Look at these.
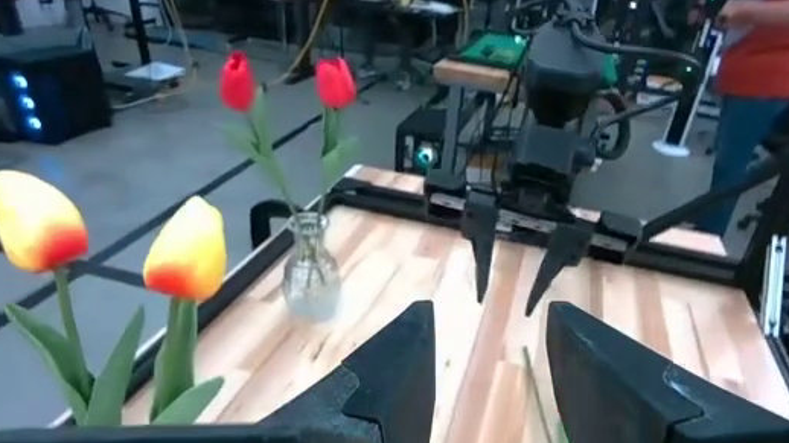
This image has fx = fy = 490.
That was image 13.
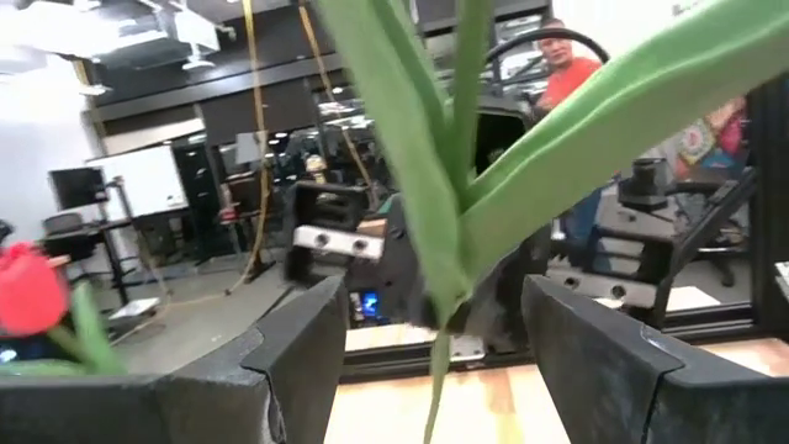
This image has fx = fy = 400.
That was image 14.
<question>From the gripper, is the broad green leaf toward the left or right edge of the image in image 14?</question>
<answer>left</answer>
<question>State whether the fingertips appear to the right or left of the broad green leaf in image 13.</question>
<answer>right</answer>
